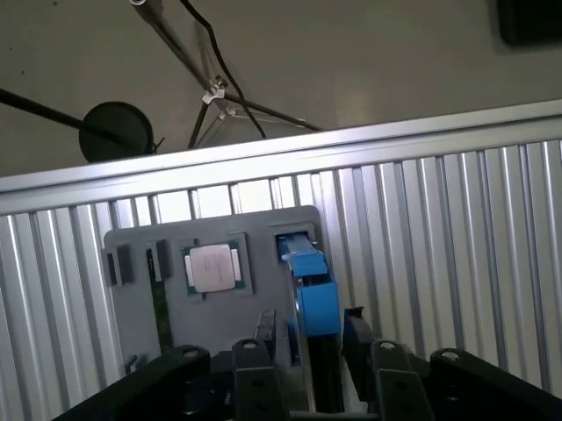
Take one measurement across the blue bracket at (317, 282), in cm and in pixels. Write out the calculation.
True size ≈ 1.9 cm
Endpoints: (297, 288), (332, 278)
Size in the image = √((332 − 297)² + (288 − 278)²) = 36 px
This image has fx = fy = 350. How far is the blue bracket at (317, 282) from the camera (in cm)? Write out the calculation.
Depth = focal length × true size ÷ size in the image = 350 × 1.9 ÷ 36 = 18.5 cm
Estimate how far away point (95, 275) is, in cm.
33.6
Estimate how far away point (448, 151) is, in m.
0.328
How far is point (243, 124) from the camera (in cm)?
108.2
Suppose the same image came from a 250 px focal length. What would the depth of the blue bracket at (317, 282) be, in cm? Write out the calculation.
Depth = focal length × true size ÷ size in the image = 250 × 1.9 ÷ 36 = 13.2 cm
